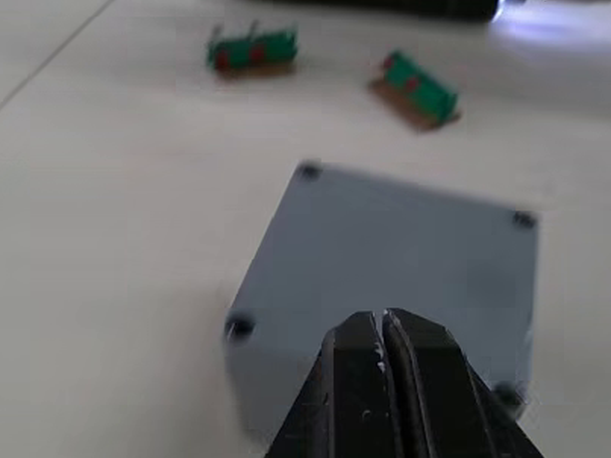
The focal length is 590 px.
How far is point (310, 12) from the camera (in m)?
0.353
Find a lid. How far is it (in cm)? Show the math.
Position in the image: (405, 249)
Edge pixels: (234, 300), (531, 322)
Size in the image = sqrt((531 - 234)^2 + (322 - 300)^2) = 298 px
Real size: about 8.0 cm
Distance from the camera = focal length * real size / size in the image = 590 * 8.0 / 298 = 15.8 cm
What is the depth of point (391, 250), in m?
0.169
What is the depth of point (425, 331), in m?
0.081
